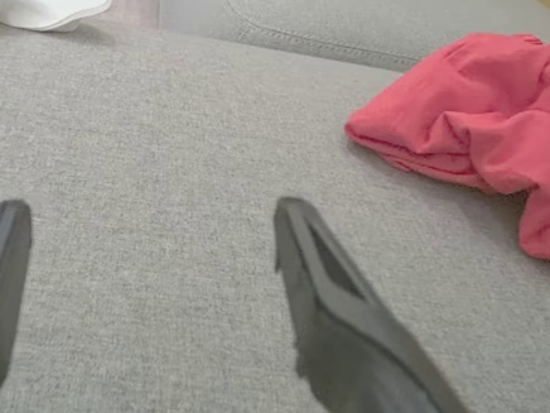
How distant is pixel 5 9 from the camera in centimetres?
36.6

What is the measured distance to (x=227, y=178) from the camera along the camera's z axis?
0.280m

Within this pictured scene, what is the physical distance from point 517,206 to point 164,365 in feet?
0.690

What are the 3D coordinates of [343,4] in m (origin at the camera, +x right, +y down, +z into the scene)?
(0.075, -0.226, 0.704)

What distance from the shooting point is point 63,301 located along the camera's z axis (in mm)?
200

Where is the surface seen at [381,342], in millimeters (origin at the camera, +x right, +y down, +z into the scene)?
(12, 16, 79)

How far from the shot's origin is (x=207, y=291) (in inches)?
8.76

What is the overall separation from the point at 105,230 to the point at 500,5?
0.773m

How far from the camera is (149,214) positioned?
0.805 feet

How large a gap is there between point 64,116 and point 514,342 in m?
0.212

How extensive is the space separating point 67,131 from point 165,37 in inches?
6.80

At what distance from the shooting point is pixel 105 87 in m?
0.322

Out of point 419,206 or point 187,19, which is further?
point 187,19

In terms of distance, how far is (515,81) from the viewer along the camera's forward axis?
315mm

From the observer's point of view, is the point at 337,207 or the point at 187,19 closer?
the point at 337,207

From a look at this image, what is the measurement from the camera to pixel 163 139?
29.2 centimetres

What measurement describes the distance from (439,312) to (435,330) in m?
0.010

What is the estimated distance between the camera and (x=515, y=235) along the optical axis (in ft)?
1.012

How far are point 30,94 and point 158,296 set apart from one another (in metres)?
0.145

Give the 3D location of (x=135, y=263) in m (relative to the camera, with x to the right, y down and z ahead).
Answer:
(-0.051, 0.021, 0.222)

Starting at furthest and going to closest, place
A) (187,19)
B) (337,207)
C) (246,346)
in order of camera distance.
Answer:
(187,19), (337,207), (246,346)

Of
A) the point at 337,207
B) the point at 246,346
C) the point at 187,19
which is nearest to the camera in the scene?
the point at 246,346
